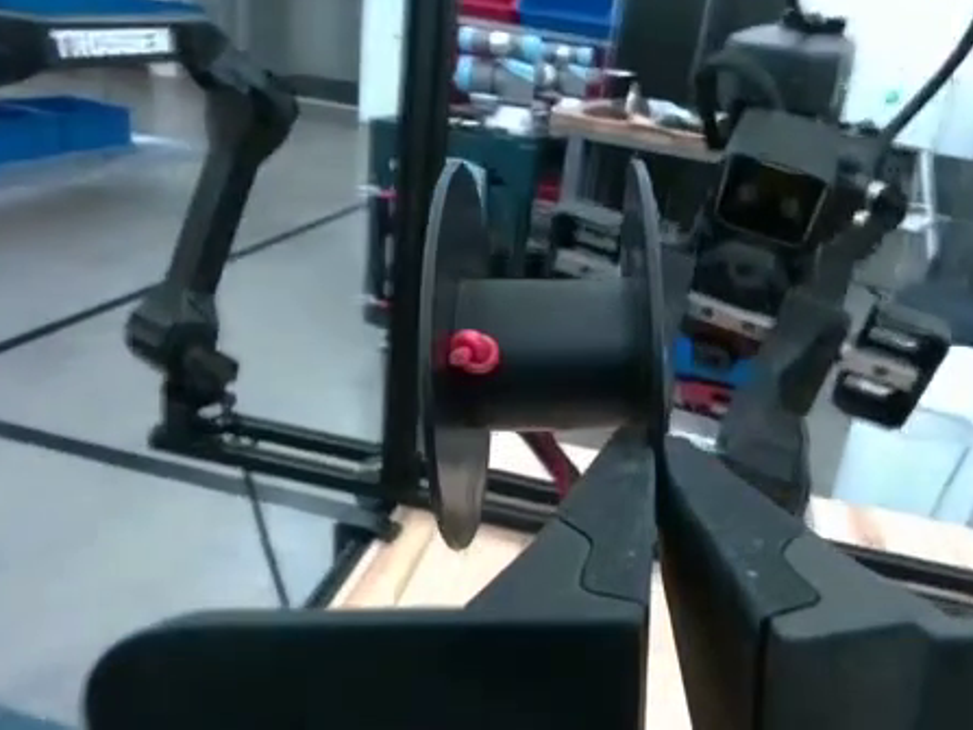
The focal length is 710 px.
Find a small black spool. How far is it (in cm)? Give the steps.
Pixel: (577, 378)
Edge pixels: (421, 355), (665, 350)
Size in the image = sqrt((665 - 421)**2 + (355 - 350)**2) = 244 px
Actual size ~ 3.8 cm
Depth = focal length * actual size / size in the image = 710 * 3.8 / 244 = 11.1 cm
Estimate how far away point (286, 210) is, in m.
4.182
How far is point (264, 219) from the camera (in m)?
3.985
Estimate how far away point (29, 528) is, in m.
1.606
